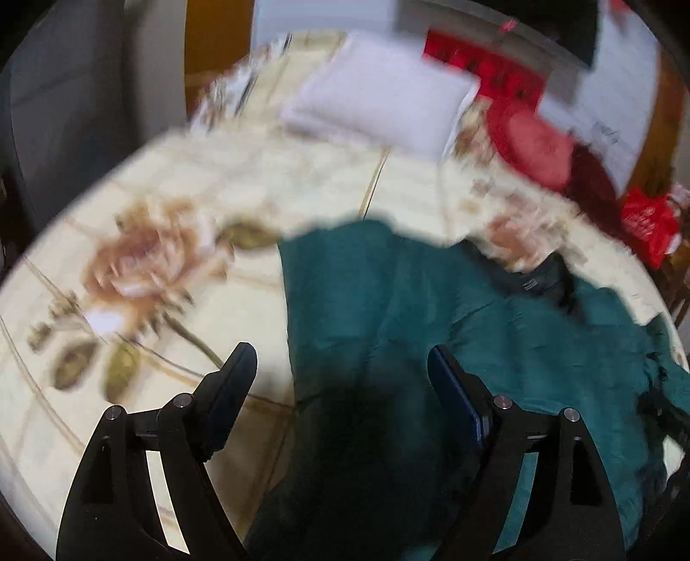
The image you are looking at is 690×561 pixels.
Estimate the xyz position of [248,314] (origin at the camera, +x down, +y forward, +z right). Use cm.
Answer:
(2.4, 19.4, -7.1)

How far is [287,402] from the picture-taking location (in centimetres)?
15.4

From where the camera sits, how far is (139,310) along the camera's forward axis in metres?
0.179

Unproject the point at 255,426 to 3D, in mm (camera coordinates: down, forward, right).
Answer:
(87, 139, -52)

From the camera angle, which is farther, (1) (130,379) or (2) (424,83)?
(2) (424,83)

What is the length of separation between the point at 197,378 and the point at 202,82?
1.199 metres

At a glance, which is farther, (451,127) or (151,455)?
(451,127)

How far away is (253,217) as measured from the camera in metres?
0.278

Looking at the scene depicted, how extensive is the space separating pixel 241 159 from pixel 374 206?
23.9 cm

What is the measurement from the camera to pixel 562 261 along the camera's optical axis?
248 millimetres

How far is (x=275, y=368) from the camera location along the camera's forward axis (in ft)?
0.553

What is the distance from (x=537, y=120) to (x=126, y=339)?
1.211 metres

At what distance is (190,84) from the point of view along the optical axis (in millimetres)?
772

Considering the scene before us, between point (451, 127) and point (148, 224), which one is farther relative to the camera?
point (451, 127)

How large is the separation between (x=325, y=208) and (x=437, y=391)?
0.257 m

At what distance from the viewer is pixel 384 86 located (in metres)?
0.487

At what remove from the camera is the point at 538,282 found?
8.53 inches
